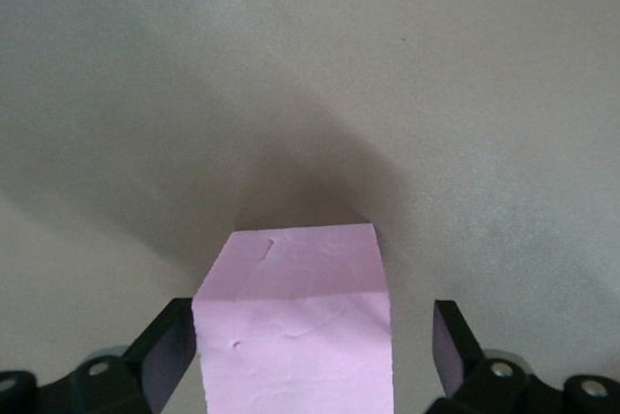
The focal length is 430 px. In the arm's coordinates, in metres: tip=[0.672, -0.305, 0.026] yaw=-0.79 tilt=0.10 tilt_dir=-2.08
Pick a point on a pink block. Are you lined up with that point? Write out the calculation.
Pink block: at (294, 337)
Where the gripper would land: (313, 325)
Gap right in the picture ≈ -0.005 m
Gap up in the picture ≈ 0.013 m, ignoring height (the point only appears below the landing spot because of the viewpoint)
Picture right, in the arm's axes = (cos(yaw), sin(yaw)) = (cos(-0.79), sin(-0.79)) = (0.704, -0.710)
Picture up, in the arm's axes = (-sin(yaw), cos(yaw)) = (0.710, 0.704)
Move = gap right * picture right + gap up * picture up = -0.005 * (0.704, -0.710) + 0.013 * (0.710, 0.704) = (0.006, 0.013) m
New position = tip + move = (0.672, -0.305) + (0.006, 0.013) = (0.678, -0.292) m
Length of the move = sqrt(0.006^2 + 0.013^2) = 0.014 m
Lined up (within 0.02 m)? 0.014 < 0.02, so yes
